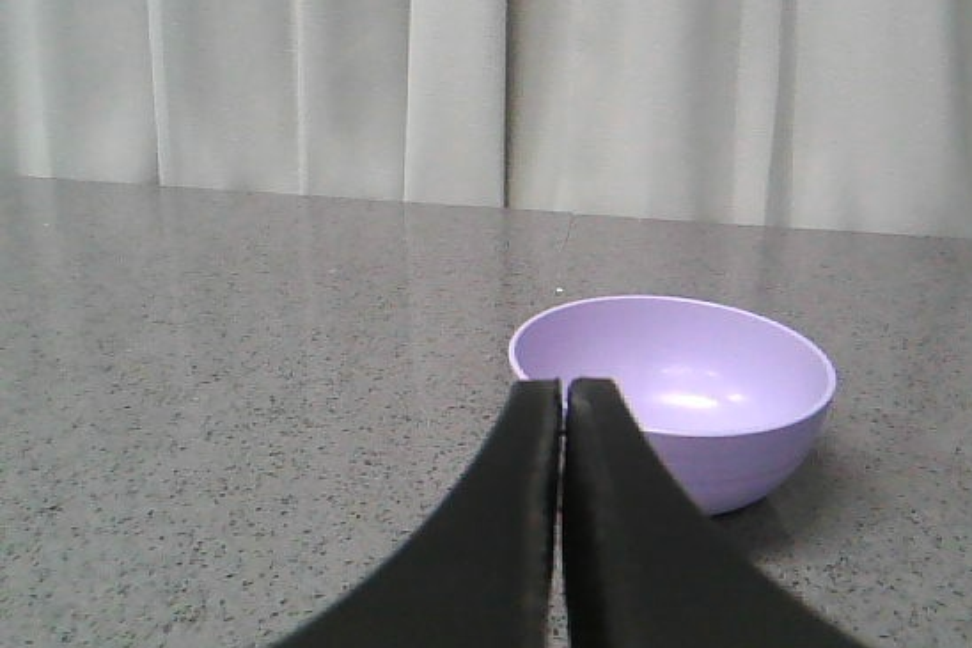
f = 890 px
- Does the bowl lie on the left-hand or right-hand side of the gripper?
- To grasp the bowl, the jaws have to slide right.
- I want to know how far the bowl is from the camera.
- From the viewpoint of this photo, the bowl is 40.9 cm away.
